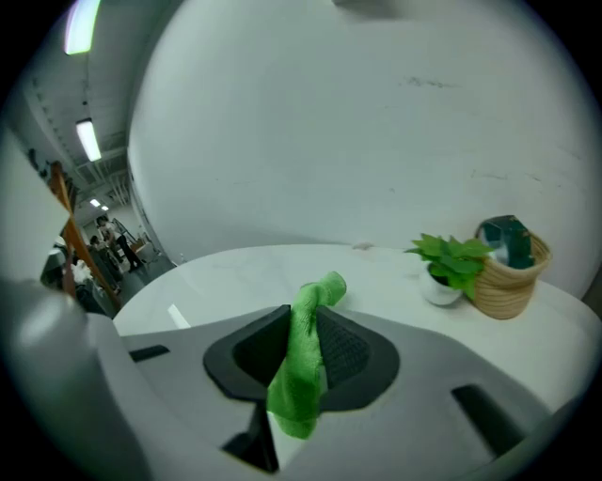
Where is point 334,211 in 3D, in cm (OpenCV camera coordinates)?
(7.3, -5.4, 31.0)

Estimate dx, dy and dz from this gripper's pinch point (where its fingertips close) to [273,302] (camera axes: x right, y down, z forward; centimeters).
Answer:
(-4.2, 6.2, 12.1)

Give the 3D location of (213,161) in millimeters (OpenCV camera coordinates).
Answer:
(-299, -255, 405)

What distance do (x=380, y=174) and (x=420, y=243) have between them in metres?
0.145

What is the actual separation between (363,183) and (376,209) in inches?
2.35

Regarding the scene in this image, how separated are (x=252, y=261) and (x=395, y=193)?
36.1 cm

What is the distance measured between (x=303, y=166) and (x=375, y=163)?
0.149m

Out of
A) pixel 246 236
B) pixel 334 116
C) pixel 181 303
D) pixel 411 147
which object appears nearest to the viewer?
pixel 411 147

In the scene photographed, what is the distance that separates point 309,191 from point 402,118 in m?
0.231

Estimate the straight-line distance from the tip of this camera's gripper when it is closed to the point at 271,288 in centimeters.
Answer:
16.8

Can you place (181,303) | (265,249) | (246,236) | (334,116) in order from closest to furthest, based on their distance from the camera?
(334,116) < (181,303) < (265,249) < (246,236)

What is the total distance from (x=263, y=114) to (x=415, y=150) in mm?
326

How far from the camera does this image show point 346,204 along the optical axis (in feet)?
0.948

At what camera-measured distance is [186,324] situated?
197 mm

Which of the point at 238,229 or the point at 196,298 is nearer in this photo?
the point at 196,298

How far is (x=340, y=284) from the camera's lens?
153 millimetres

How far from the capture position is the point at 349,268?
26.7cm

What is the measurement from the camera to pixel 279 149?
29.5 cm

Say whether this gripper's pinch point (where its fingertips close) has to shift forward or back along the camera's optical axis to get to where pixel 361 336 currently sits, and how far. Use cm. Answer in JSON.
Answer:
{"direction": "back", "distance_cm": 5.0}

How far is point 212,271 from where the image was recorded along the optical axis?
13.45 inches

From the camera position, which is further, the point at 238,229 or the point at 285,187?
the point at 238,229

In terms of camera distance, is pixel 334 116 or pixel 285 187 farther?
pixel 285 187

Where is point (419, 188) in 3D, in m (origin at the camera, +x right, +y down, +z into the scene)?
(0.214, -0.087, 0.208)

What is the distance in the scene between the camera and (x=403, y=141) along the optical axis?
18.5cm

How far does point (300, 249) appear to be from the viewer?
14.28 inches

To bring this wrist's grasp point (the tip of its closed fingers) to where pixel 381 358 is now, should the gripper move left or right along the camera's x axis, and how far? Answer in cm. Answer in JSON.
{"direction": "right", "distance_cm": 3.8}

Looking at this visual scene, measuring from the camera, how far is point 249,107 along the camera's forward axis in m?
0.267
